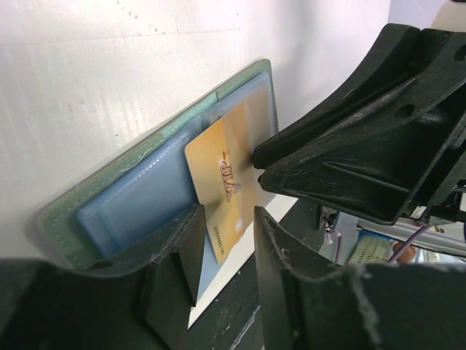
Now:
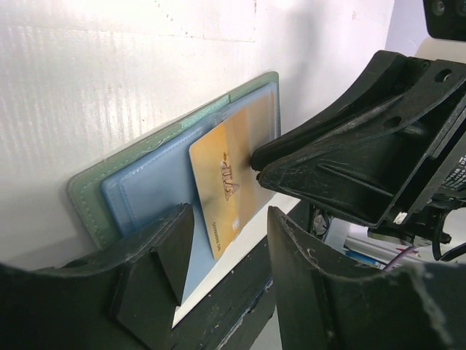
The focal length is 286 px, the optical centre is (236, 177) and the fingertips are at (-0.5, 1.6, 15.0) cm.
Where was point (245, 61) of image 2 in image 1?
[231, 52]
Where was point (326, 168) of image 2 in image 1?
[332, 166]
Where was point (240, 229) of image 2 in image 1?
[243, 230]
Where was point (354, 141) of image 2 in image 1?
[362, 136]
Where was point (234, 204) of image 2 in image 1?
[236, 205]
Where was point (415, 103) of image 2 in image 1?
[431, 88]
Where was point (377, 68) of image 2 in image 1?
[386, 44]
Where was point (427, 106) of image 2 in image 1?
[445, 90]
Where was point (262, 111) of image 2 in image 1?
[260, 103]
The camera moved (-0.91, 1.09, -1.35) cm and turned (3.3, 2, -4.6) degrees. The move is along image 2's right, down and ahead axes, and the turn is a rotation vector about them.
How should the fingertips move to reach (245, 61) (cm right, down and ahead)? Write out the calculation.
In image 1: (231, 52)
Lens distortion: small
With the camera's turn undone = (231, 52) rotated by (-3.3, -2, 4.6) degrees = (230, 71)
Parallax in x = 230 - 245 = -15 px
Pixels from centre = 230 - 236 = -6 px
Depth = (focal length × move right - pixels from centre × move ahead) / parallax = (286 × (-0.91) - (-6) × (-1.35)) / (-15) = (-260.26 - 8.1) / (-15) = -268.36 / (-15) = 17.9 cm
Right of the camera = (x - centre x) × depth / focal length = (245 - 236) × 17.9 / 286 = 0.6 cm
Down from the camera = (y - centre y) × depth / focal length = (61 - 177) × 17.9 / 286 = -7.3 cm
Offset = (right, down, depth) - fingertips = (0.6, -7.3, 17.9) - (-0.5, 1.6, 15.0) = (1.1, -8.9, 2.9) cm
Between the fingers? no
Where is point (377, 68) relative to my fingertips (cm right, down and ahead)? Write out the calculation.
In image 1: (386, 44)
Lens distortion: small
With the camera's turn undone = (386, 44) rotated by (-3.3, -2, 4.6) degrees = (379, 77)
Parallax in y = 77 - 68 = 9 px, too small to triangulate
Depth ≈ 19.1 cm
Right of the camera ≈ 9.6 cm
Down from the camera ≈ -7.4 cm
Offset = (right, down, depth) - fingertips = (9.6, -7.4, 19.1) - (-0.5, 1.6, 15.0) = (10.1, -9.0, 4.1) cm
Between the fingers? no
